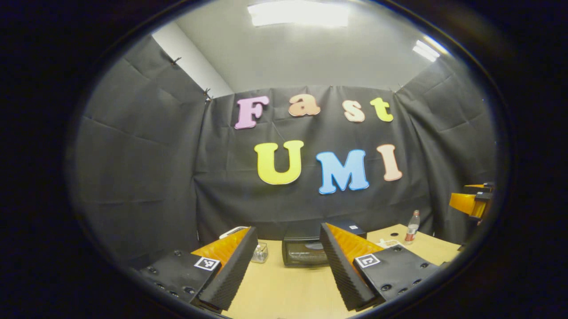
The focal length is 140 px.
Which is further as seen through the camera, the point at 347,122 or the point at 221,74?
the point at 221,74

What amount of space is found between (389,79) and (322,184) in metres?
2.642

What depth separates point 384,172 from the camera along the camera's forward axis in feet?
2.947

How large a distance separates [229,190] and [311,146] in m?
0.705

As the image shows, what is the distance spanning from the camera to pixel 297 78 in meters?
2.191

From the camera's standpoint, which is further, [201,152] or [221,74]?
[221,74]

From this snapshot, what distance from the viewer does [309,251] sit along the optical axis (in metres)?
0.479

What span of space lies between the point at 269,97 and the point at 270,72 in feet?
4.681

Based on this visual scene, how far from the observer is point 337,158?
3.201 ft

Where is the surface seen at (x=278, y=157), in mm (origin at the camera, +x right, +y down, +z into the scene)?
(-47, -36, 1027)

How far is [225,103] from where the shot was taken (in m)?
1.193

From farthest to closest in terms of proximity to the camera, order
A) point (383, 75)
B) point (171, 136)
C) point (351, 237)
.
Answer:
point (383, 75) → point (171, 136) → point (351, 237)

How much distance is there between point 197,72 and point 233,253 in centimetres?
236.4

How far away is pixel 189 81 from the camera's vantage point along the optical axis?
2.986ft

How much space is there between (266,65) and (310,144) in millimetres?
2028

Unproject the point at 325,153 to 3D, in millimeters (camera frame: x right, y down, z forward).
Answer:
(288, -61, 991)

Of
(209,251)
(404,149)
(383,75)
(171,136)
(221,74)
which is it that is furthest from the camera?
(221,74)

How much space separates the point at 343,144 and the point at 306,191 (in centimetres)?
48.9

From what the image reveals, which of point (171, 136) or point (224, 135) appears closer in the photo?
point (171, 136)

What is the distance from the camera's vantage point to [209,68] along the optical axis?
1640mm

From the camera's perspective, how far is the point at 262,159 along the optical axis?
3.340ft

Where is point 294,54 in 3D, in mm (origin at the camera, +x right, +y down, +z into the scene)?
(161, -1983, 1671)

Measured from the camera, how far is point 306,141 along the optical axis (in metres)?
1.040
